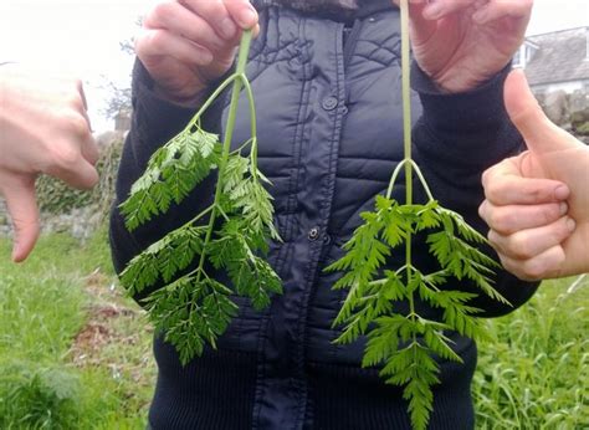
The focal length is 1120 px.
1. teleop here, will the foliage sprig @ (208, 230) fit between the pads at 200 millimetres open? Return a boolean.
True
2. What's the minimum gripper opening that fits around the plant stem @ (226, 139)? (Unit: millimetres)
6 millimetres.
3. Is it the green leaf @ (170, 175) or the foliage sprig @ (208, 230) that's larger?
The foliage sprig.
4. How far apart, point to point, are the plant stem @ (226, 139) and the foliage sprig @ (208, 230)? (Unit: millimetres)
75 millimetres.
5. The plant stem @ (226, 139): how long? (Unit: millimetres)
205 millimetres.
